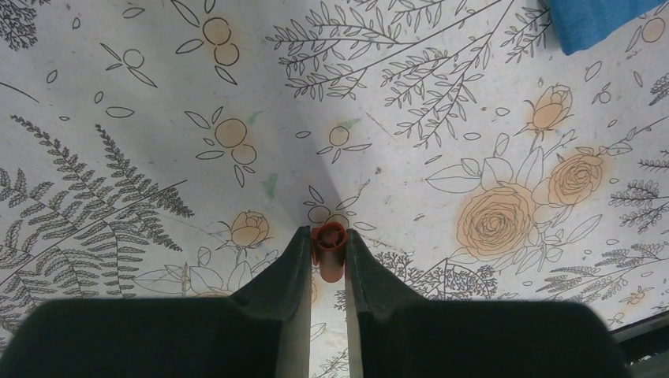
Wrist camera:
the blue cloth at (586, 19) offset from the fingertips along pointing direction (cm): 4.1
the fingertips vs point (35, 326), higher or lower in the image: higher
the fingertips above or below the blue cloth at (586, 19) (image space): below
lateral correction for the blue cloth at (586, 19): right
